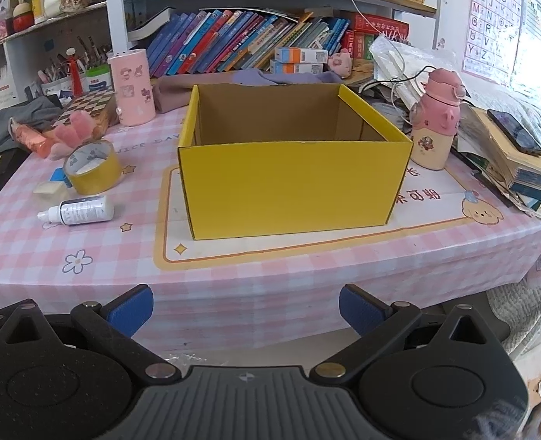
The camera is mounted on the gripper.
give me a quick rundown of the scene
A cluttered table has an open, empty-looking yellow box in the middle, with a roll of tape and a white bottle to its left. A row of books runs along the back, and a pink bottle stands on the right near some papers and a phone. The black gripper's two fingers with blue tips are in the foreground.
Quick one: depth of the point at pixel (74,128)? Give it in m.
roughly 0.333 m
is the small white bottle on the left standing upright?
No, it's lying on its side.
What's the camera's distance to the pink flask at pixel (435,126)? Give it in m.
roughly 0.420 m
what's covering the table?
A pink and white checked tablecloth with a printed border and small flower motifs.
